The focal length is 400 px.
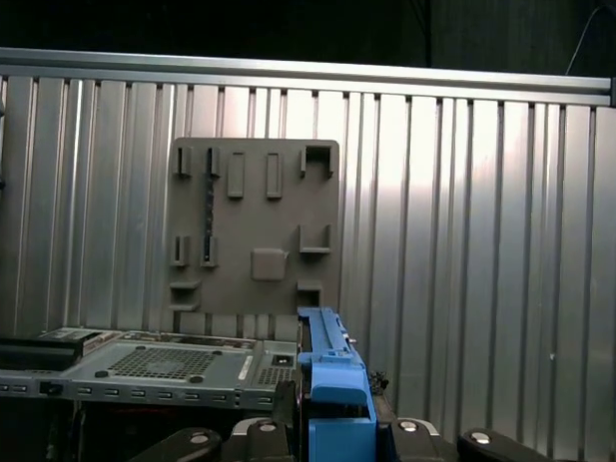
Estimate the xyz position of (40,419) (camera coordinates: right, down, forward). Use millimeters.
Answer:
(-313, 221, 453)

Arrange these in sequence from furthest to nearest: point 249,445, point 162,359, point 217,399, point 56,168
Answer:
point 56,168 → point 162,359 → point 217,399 → point 249,445

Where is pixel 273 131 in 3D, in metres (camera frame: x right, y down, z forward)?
(-0.044, -0.125, 0.495)

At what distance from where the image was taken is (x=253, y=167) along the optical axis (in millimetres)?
484

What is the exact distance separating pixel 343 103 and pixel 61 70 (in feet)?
1.179

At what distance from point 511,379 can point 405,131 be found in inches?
13.40

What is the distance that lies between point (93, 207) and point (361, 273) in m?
0.347

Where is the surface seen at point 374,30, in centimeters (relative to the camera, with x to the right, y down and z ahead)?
(21.7, -65.3, 128.3)

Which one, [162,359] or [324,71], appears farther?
[324,71]

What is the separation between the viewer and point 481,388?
49.3cm

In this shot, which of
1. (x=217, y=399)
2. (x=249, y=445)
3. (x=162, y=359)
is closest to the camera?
(x=249, y=445)

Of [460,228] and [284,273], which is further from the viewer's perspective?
[460,228]

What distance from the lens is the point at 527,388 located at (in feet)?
1.623

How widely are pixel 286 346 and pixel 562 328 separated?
35.0cm

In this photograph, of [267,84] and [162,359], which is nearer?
[162,359]

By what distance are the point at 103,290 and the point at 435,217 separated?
0.427 m

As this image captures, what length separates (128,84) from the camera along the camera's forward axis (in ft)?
1.630

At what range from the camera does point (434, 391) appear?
1.612ft

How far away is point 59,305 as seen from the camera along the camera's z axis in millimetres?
487

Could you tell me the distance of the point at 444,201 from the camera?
0.498 meters

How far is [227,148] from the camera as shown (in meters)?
0.485

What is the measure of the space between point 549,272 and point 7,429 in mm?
636

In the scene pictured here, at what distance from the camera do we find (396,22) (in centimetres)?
128.2
